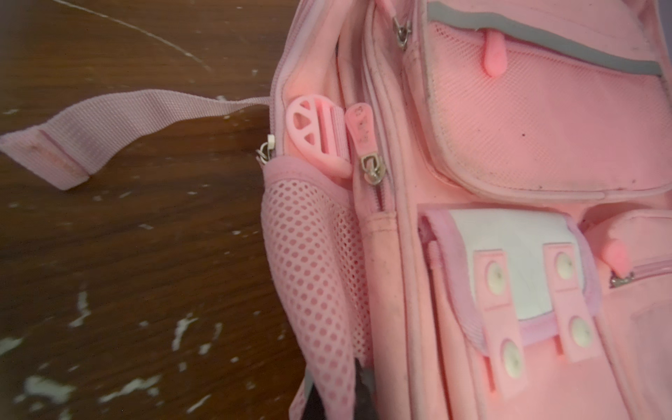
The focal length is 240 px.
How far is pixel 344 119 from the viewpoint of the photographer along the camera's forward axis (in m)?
0.101

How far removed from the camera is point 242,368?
12.0 centimetres

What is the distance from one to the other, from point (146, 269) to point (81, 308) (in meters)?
0.028

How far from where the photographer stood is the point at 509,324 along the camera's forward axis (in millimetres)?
90

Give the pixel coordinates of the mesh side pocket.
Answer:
(319, 272)

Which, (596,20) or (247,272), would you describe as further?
(596,20)

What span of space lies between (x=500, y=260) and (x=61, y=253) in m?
0.192

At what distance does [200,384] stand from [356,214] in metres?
0.108

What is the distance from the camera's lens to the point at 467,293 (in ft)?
0.280

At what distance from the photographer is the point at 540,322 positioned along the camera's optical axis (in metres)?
0.097

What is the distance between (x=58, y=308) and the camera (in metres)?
0.103

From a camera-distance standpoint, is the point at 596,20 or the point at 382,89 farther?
the point at 596,20

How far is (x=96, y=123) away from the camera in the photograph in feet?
0.379

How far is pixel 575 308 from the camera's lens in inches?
4.18

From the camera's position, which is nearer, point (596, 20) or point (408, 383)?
point (408, 383)

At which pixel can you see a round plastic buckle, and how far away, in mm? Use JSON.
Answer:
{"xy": [312, 127], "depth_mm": 97}

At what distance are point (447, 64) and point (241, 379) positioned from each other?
0.179 m

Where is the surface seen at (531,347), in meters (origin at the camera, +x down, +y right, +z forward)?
(0.051, 0.079, 0.094)

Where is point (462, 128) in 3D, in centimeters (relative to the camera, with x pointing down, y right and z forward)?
(-3.8, 6.1, 11.3)
